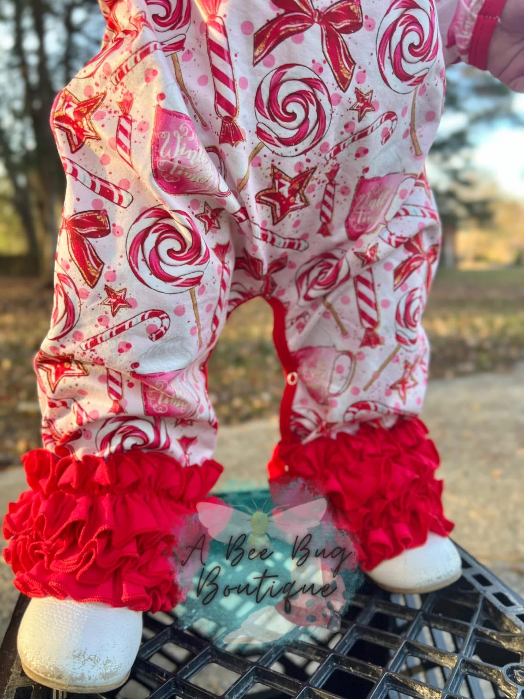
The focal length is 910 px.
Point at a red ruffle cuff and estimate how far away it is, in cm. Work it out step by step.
Position in the image: (370, 484)
Opposite edges: (275, 448), (453, 525)
Size in pixels = sqrt((453 - 275)^2 + (525 - 448)^2) = 194 px
Actual size ≈ 11.8 cm
Distance from the camera = focal length * actual size / size in pixels = 910 * 11.8 / 194 = 55.4 cm
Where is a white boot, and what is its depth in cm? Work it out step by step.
Position in the image: (78, 644)
Opposite edges: (18, 640), (137, 647)
Size in pixels = sqrt((137 - 18)^2 + (647 - 640)^2) = 119 px
Actual size ≈ 6.2 cm
Distance from the camera = focal length * actual size / size in pixels = 910 * 6.2 / 119 = 47.4 cm
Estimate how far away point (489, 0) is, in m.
0.524
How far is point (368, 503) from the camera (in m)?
0.547
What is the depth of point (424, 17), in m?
0.496
